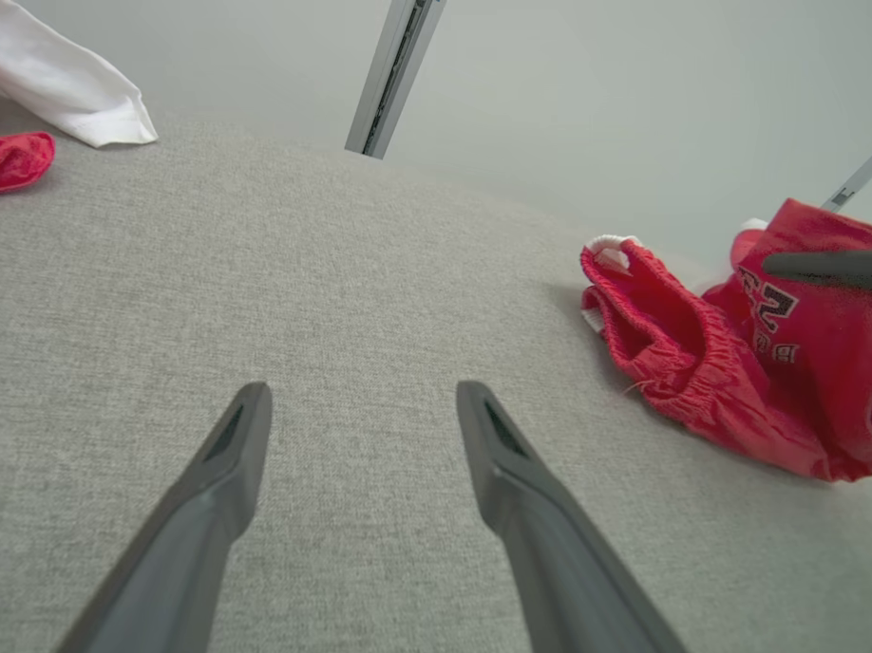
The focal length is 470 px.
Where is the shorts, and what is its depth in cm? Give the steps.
Position in the image: (755, 380)
Edges: (756, 222), (758, 461)
Size in pixels = √((758 − 756)² + (461 − 222)²) = 239 px
Physical size ≈ 12.8 cm
Depth = focal length × physical size ÷ size in pixels = 470 × 12.8 ÷ 239 = 25.2 cm
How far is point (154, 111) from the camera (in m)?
0.31
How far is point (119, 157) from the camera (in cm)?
24.4
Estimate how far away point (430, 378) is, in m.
0.20
